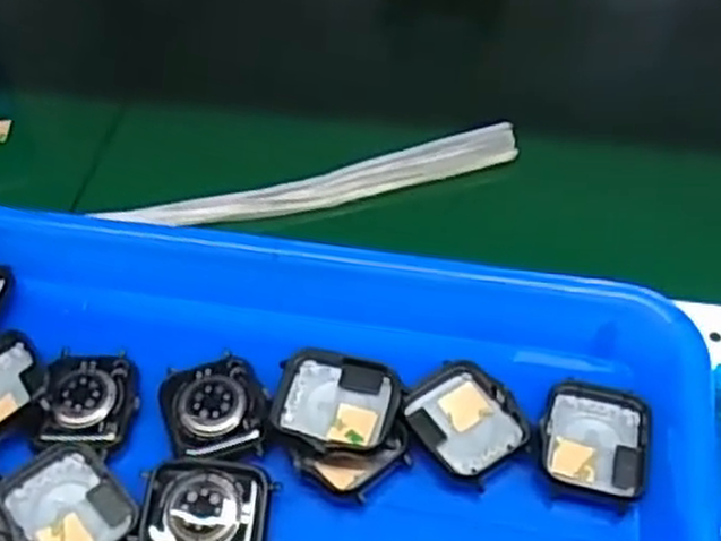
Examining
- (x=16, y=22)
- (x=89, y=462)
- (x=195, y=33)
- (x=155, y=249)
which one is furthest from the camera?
(x=195, y=33)

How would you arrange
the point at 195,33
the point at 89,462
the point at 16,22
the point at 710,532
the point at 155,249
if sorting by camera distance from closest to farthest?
the point at 710,532 → the point at 89,462 → the point at 155,249 → the point at 16,22 → the point at 195,33

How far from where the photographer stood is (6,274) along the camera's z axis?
0.38 meters

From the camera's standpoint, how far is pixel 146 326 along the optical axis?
38.6 centimetres

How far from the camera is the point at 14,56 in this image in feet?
6.68

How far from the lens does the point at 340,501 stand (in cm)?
31.5

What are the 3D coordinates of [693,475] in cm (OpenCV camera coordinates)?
(11.0, 6.8, 30.2)

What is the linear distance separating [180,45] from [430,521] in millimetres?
2341

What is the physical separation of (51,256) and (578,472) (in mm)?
227

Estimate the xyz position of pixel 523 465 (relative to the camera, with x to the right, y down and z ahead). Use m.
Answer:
(0.058, 0.069, 0.322)

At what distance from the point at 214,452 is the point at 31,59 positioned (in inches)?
78.41

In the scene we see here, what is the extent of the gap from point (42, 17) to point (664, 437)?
81.19 inches

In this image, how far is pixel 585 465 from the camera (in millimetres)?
323

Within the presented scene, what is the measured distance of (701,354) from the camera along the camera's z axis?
1.075ft

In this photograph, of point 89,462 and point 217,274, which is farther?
point 217,274

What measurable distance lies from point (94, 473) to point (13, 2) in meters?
1.91

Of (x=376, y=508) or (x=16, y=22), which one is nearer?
(x=376, y=508)

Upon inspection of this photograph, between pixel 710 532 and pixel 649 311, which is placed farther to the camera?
pixel 649 311

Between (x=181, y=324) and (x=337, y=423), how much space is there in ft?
0.33

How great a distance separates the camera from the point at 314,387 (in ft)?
1.10

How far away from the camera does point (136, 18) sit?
2.41 m

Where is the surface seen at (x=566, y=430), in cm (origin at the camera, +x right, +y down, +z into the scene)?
(7.5, 5.9, 33.2)

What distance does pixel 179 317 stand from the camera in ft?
1.28
